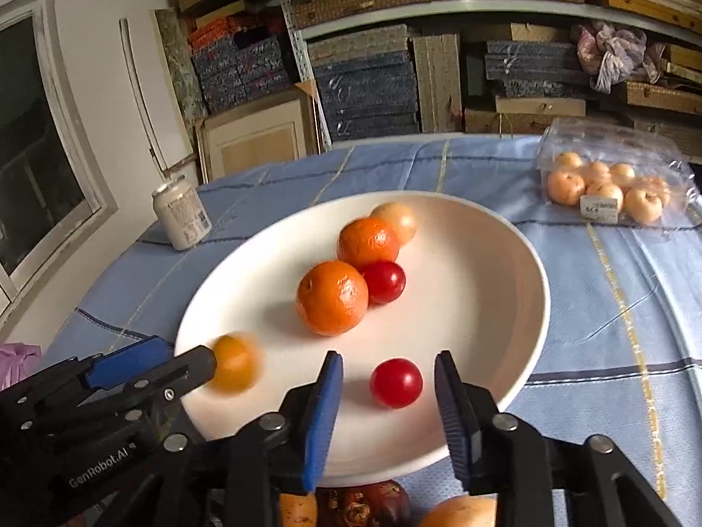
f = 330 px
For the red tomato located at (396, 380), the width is 1.1 inches.
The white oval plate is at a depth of 8.7 inches.
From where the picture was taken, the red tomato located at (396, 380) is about 6.2 inches away.
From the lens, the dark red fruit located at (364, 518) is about 4.4 inches away.
